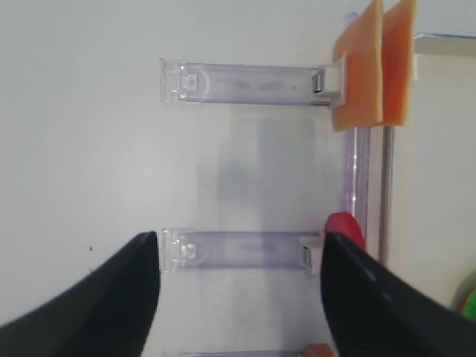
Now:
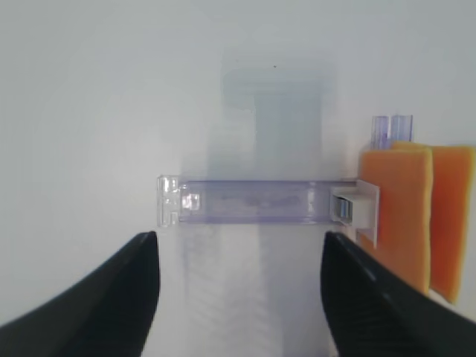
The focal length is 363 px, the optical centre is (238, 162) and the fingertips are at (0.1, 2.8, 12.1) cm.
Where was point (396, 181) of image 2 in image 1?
[357, 41]
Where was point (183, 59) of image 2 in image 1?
out of view
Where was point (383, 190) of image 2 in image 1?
[348, 54]
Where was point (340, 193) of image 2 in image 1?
[317, 72]
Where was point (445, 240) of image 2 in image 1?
[395, 76]
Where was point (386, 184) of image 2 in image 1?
[350, 47]
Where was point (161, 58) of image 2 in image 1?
out of view
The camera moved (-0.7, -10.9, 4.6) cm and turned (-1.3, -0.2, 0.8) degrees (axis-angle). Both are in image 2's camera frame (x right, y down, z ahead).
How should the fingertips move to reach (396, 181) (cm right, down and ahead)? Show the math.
In image 1: (357, 41)
Lens distortion: small
Corrected for the turn = (357, 41) rotated by (1.3, 0.2, -0.8) degrees = (358, 30)
Shift in y = 30 − 181 = -151 px
Pixels from centre = 30 − 162 = -132 px
Depth = (focal length × move down − pixels from centre × move ahead) / shift = (363 × (-10.9) − (-132) × 4.6) / (-151) = (-3956.7 − (-607.2)) / (-151) = -3349.5 / (-151) = 22.2 cm
Right of the camera ≈ 9.5 cm
Down from the camera ≈ 1.2 cm
From the fingertips = (right, down, depth) − fingertips = (9.5, 1.2, 22.2) − (0.1, 2.8, 12.1) = (9.4, -1.6, 10.1) cm
If I closed now, would that point be between the fingertips? no
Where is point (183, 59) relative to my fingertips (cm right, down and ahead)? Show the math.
In image 1: out of view, so can't triangulate
Estimated depth ≈ 27.1 cm
Right of the camera = (x − centre x) × depth / focal length = (183 − 238) × 27.1 / 363 = -4.1 cm
Down from the camera = (y − centre y) × depth / focal length = (59 − 162) × 27.1 / 363 = -7.7 cm
From the fingertips = (right, down, depth) − fingertips = (-4.1, -7.7, 27.1) − (0.1, 2.8, 12.1) = (-4.2, -10.5, 15.0) cm
If I closed now, would that point be between the fingertips? no
